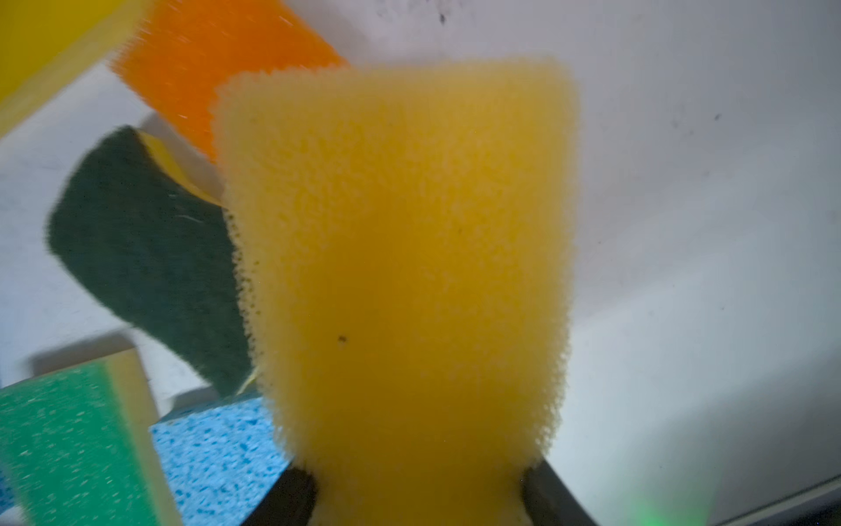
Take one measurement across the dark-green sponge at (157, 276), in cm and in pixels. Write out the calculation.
Actual size ≈ 6.8 cm
Edge pixels: (121, 317), (219, 208)
Size in pixels = sqrt((219 - 121)^2 + (317 - 208)^2) = 147 px
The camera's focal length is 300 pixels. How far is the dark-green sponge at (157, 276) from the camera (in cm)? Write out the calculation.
Distance from the camera = focal length * actual size / size in pixels = 300 * 6.8 / 147 = 13.9 cm
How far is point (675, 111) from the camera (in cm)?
13.1
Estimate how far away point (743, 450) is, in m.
0.143
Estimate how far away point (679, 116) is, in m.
0.131
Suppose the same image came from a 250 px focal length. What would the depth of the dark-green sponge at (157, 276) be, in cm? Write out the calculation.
Distance from the camera = focal length * actual size / size in pixels = 250 * 6.8 / 147 = 11.6 cm
